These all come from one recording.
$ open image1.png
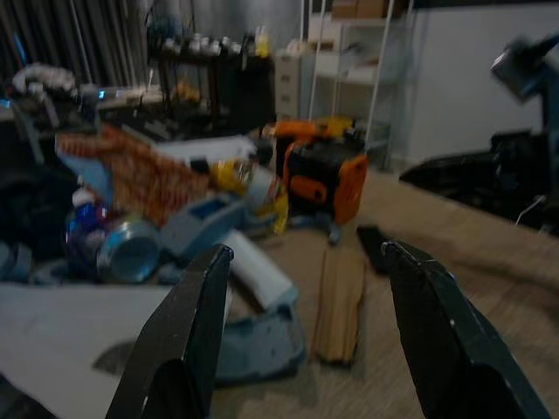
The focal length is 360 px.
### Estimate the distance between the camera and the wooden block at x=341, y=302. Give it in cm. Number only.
32

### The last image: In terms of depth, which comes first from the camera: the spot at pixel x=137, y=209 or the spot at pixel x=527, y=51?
spot at pixel x=527, y=51

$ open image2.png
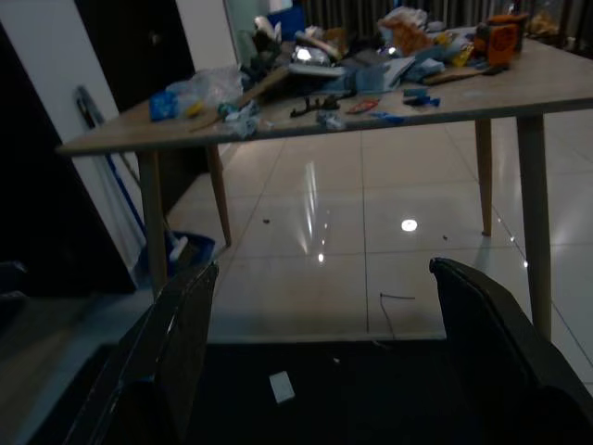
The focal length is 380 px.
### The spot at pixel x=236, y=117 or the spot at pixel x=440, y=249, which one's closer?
spot at pixel x=236, y=117

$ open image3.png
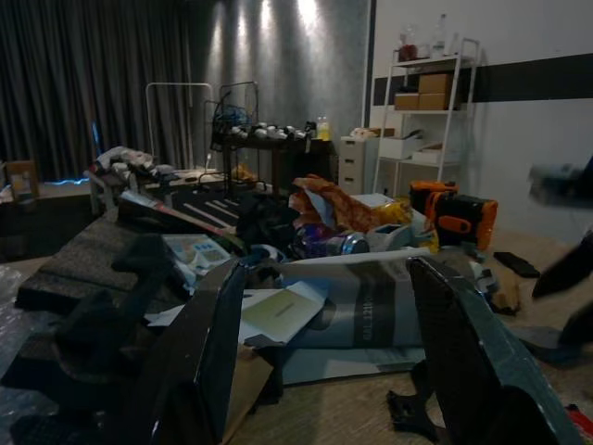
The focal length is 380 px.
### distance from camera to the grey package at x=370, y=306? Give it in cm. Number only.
35

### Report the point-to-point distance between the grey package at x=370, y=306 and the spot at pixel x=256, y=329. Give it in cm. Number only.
13

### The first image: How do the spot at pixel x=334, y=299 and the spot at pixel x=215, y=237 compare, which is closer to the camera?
spot at pixel x=334, y=299

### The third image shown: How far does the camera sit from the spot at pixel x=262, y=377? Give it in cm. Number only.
22

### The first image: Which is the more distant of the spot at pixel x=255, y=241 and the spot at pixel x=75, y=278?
spot at pixel x=255, y=241

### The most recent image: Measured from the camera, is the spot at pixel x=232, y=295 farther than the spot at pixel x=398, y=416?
no

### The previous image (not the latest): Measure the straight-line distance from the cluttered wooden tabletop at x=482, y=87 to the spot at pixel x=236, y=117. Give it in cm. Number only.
48

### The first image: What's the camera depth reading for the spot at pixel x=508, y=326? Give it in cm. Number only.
29

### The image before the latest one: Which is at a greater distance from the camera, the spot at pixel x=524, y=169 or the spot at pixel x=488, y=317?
spot at pixel x=524, y=169

